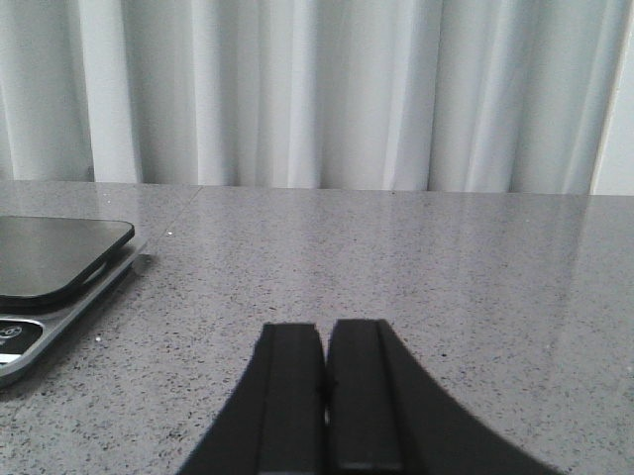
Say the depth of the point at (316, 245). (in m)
It's about 0.490 meters away.

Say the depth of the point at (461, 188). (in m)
It's about 0.732 meters away.

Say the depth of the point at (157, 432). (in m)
It's about 0.243 meters away.

